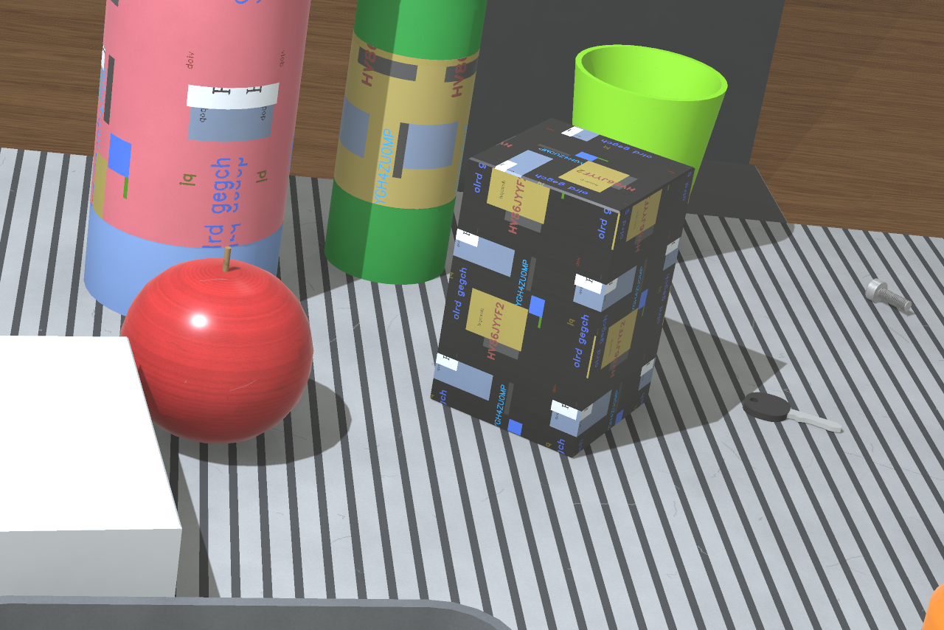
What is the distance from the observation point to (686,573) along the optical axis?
873mm

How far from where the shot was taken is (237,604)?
28.42 inches

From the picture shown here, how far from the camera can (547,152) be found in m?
0.940

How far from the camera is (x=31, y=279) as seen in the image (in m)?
1.017

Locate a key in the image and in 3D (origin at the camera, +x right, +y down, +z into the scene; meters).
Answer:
(782, 411), at (0.140, 0.043, 1.005)

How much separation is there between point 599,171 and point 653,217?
0.030 m

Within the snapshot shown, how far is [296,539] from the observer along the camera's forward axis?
853mm

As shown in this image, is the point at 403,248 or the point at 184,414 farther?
the point at 403,248

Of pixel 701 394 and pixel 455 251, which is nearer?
pixel 455 251

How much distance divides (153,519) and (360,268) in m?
0.337

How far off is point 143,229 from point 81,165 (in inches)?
7.02

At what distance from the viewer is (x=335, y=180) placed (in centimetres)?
107.0

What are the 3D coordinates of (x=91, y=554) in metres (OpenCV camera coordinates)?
(-0.127, 0.080, 0.744)

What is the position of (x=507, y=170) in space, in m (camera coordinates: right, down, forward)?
(0.015, -0.059, 0.915)

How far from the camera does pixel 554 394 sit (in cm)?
93.6

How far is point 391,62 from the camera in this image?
3.357ft

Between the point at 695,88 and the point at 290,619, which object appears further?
the point at 695,88

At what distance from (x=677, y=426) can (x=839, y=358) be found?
0.126 m

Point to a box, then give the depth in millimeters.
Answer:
(560, 283), 918 millimeters
